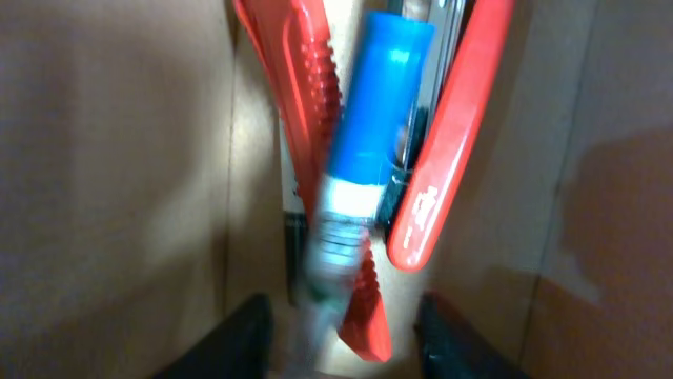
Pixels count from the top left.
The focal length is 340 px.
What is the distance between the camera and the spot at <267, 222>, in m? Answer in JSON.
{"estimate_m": 0.143}

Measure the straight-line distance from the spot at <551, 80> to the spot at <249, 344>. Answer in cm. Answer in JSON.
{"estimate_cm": 13.3}

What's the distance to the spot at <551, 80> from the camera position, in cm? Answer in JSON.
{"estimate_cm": 12.4}

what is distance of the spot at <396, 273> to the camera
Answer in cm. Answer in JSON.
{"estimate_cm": 14.2}

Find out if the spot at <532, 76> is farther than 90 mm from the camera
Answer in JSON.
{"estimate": true}

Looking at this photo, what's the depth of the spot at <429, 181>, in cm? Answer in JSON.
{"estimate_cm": 11.5}

